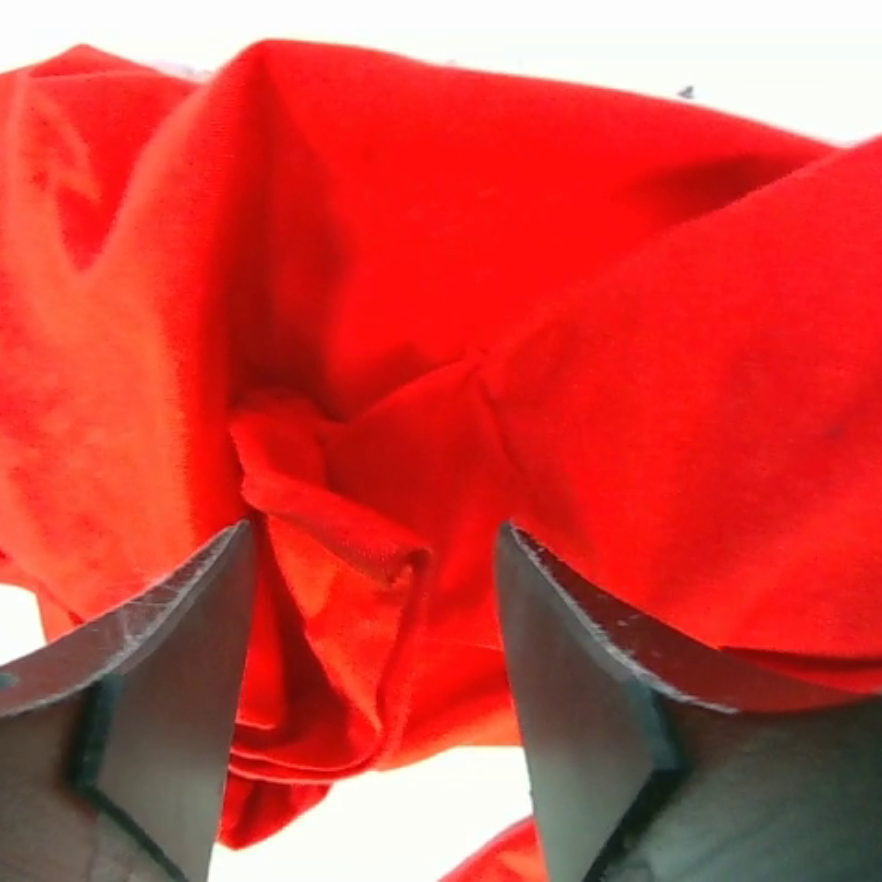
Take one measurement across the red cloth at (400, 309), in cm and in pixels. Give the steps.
Real span ≈ 17.6 cm
Endpoints: (393, 58), (413, 759)
Apparent span = √((413 − 393)² + (759 − 58)²) = 701 px
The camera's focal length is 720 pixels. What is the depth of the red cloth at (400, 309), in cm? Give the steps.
Distance = focal length × real span ÷ apparent span = 720 × 17.6 ÷ 701 = 18.1 cm
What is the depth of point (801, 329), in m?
0.13
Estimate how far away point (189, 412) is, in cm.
15.6
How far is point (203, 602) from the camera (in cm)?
10.6
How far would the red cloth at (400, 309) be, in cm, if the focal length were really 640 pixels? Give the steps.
Distance = focal length × real span ÷ apparent span = 640 × 17.6 ÷ 701 = 16.1 cm
